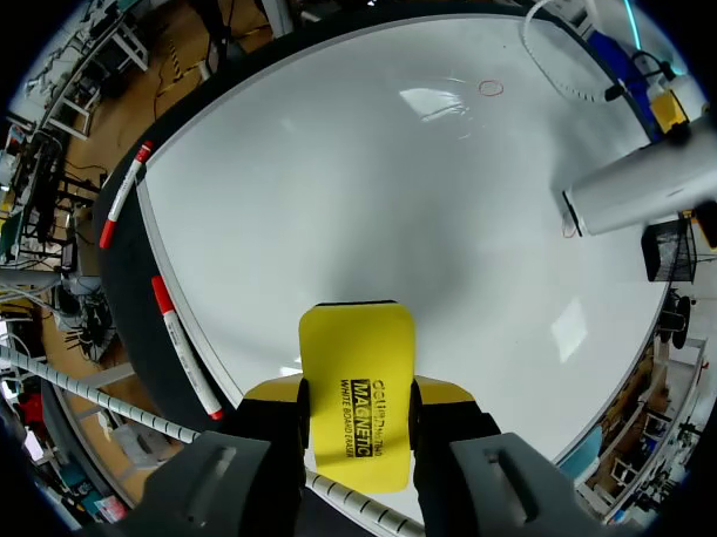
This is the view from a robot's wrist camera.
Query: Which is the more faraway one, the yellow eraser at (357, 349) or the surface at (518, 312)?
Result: the surface at (518, 312)
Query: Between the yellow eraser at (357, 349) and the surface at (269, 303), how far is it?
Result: 0.106 m
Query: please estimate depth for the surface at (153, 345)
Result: 0.179 m
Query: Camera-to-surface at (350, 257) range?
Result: 0.179 m
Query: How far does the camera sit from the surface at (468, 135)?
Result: 0.183 m
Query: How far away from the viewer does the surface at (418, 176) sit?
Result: 0.181 m
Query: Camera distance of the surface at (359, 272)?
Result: 0.178 m
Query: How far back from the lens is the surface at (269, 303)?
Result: 0.178 m
